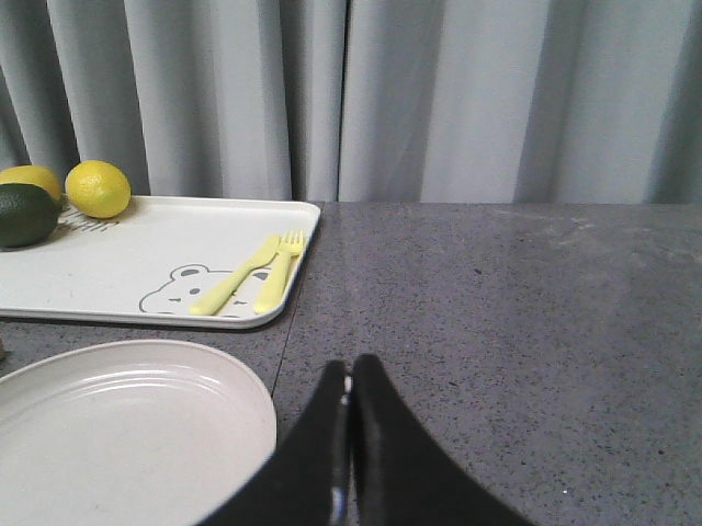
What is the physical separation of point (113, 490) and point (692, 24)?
2.317 feet

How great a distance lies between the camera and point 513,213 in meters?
0.67

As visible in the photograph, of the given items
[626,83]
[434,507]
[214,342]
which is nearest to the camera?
[434,507]

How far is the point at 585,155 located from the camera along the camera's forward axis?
2.268 feet

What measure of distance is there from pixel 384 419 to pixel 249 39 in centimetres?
61.0

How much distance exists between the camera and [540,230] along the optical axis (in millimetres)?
619

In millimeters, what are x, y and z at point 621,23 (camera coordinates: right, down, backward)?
(310, -257, -618)

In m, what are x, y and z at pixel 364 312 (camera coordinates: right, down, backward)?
(0.014, 0.053, -0.457)

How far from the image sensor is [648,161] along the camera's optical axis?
2.194 ft

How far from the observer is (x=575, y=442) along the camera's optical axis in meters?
0.33

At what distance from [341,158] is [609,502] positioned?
496mm

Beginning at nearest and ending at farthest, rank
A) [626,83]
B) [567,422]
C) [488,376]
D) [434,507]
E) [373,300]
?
1. [434,507]
2. [567,422]
3. [488,376]
4. [373,300]
5. [626,83]

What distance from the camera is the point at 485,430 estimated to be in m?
0.34

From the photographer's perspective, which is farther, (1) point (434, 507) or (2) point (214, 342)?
(2) point (214, 342)

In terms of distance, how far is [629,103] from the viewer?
0.65 metres

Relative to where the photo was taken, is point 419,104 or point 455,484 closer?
point 455,484

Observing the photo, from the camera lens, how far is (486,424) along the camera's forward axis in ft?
1.11

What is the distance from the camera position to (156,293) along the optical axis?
18.98 inches

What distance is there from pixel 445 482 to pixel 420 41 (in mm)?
641

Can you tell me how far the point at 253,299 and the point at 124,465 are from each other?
18.5cm

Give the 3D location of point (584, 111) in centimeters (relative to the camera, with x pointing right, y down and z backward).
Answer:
(29.1, -17.1, -67.0)

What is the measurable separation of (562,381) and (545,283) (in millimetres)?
147

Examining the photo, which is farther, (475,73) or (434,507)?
(475,73)
